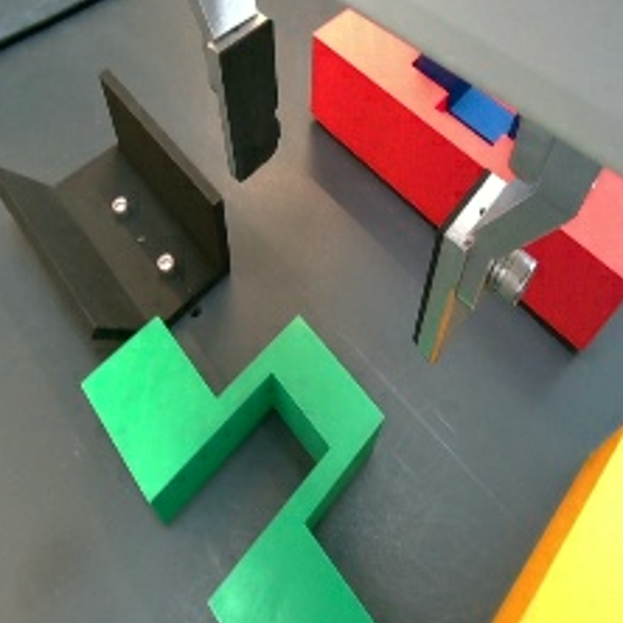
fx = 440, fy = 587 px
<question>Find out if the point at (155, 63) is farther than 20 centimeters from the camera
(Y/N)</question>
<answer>Y</answer>
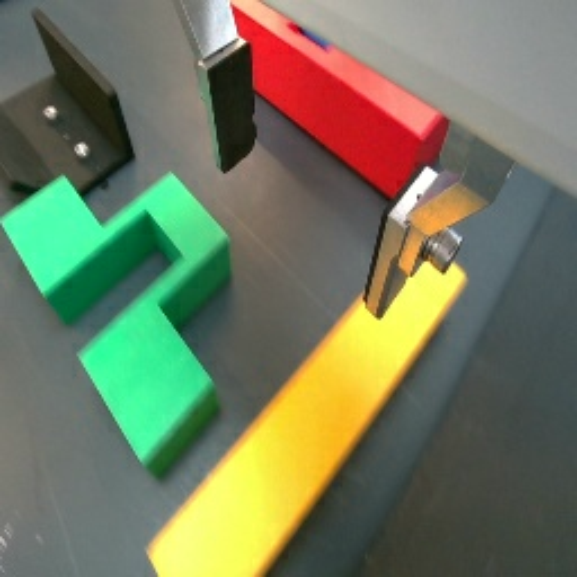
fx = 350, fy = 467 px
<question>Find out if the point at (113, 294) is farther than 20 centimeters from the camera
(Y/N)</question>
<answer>Y</answer>
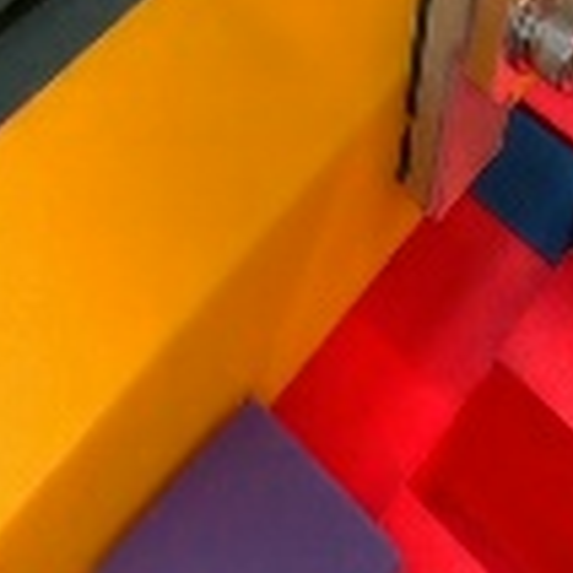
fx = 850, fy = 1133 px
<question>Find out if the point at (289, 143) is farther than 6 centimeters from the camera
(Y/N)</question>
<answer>Y</answer>
